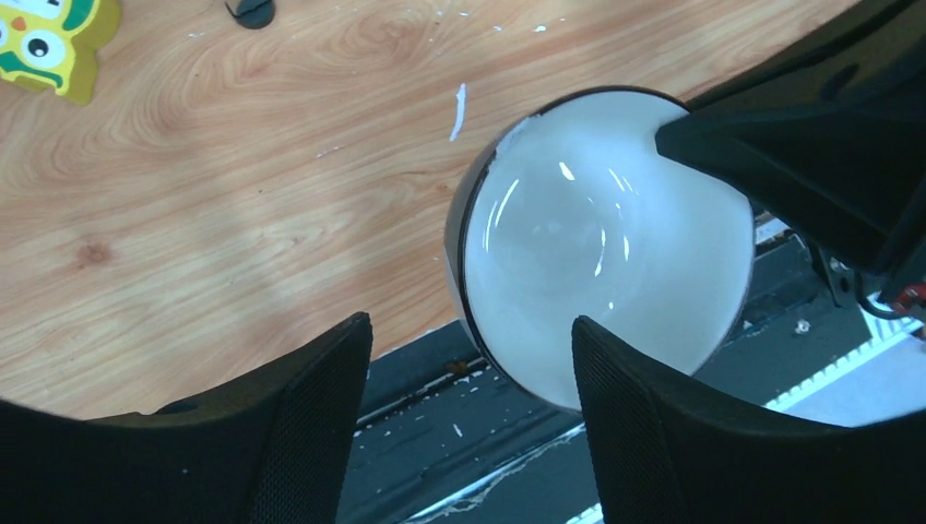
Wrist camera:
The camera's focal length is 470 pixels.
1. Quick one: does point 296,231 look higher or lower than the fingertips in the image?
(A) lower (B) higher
(B)
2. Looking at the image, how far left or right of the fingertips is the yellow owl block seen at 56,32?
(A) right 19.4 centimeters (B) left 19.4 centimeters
(B)
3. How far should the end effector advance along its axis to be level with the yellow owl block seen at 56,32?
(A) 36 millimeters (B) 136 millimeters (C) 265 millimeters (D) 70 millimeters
(B)
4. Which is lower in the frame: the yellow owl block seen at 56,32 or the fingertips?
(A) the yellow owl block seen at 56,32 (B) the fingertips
(B)
